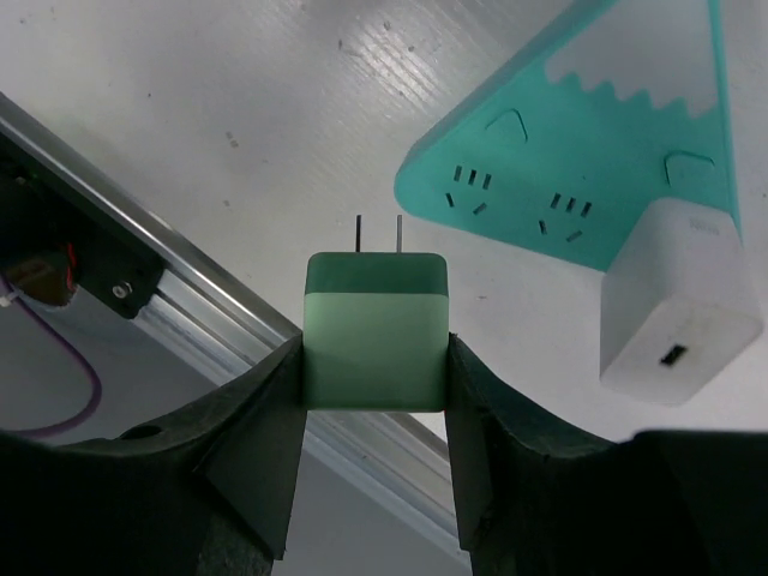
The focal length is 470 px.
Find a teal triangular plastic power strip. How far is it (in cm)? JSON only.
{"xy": [604, 120], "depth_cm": 16.6}
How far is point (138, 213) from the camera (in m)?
0.310
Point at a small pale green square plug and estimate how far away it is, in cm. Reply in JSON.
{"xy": [375, 305], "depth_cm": 13.1}
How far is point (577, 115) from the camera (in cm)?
16.7
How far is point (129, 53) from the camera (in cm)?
25.1
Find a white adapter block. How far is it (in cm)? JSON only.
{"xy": [681, 309], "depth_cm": 14.3}
